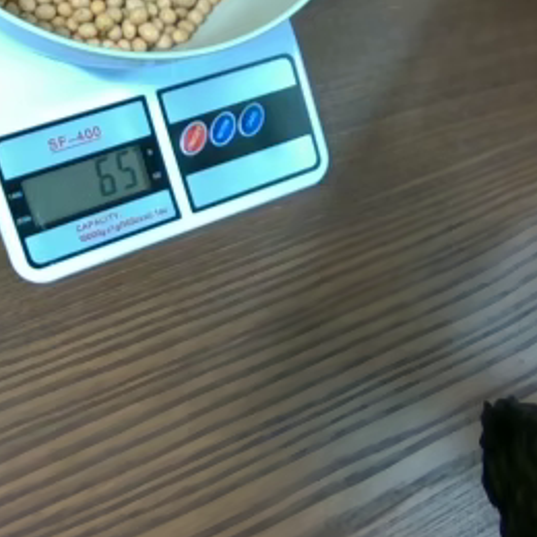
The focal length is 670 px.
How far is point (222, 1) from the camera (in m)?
0.273
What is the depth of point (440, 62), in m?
0.358
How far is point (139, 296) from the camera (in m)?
0.300
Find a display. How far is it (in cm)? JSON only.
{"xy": [93, 182], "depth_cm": 28.2}
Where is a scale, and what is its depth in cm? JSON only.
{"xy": [127, 153], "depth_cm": 28.6}
